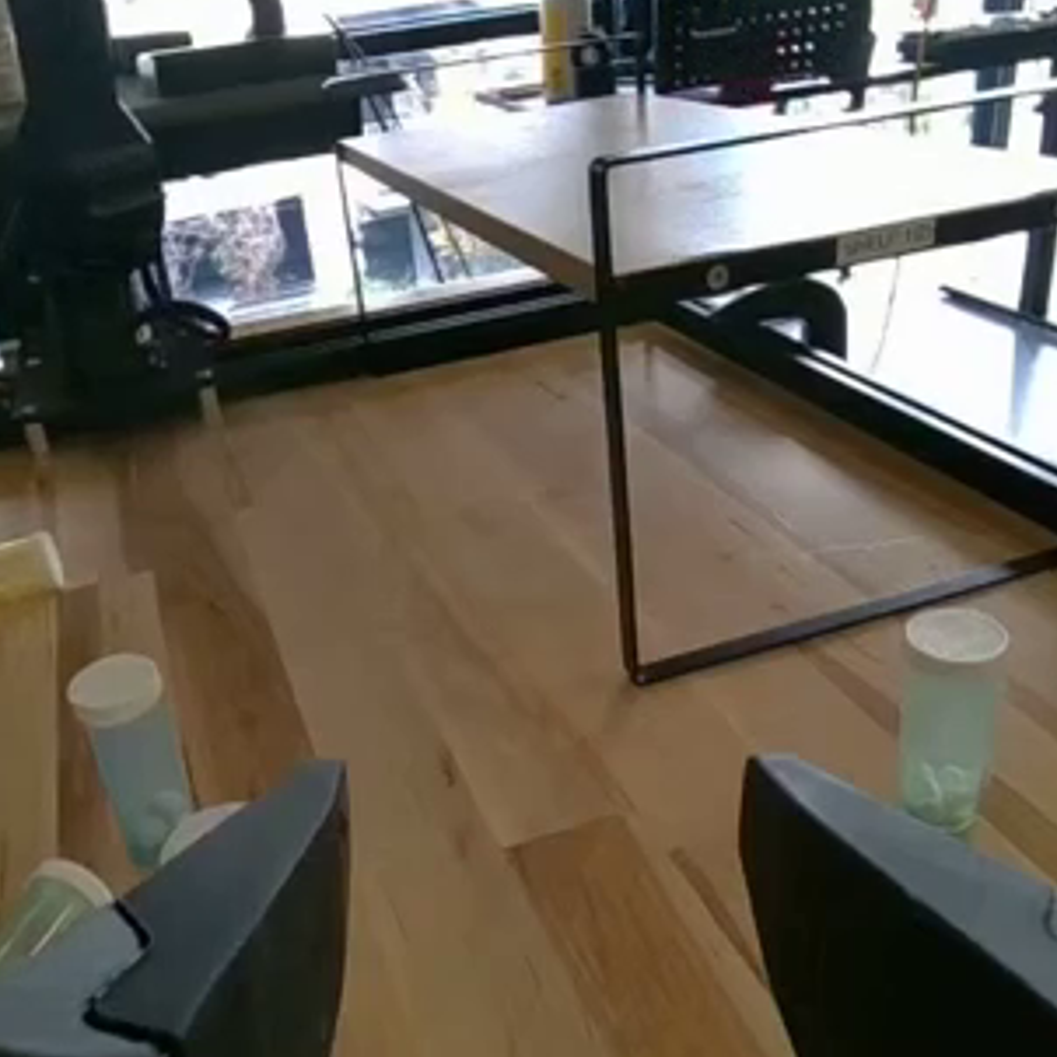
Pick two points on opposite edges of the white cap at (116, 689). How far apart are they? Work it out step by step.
Physical span ≈ 2.7 cm
Opposite edges: (70, 705), (160, 675)
Span in pixels = √((160 − 70)² + (705 − 675)²) = 95 px
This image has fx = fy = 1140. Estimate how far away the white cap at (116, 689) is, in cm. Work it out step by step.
Distance = focal length × physical span ÷ span in pixels = 1140 × 2.7 ÷ 95 = 32.4 cm
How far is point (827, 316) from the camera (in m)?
0.670
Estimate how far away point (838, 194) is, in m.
0.391
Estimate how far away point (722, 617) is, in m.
0.444
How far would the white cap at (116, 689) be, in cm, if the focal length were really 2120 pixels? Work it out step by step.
Distance = focal length × physical span ÷ span in pixels = 2120 × 2.7 ÷ 95 = 60.3 cm
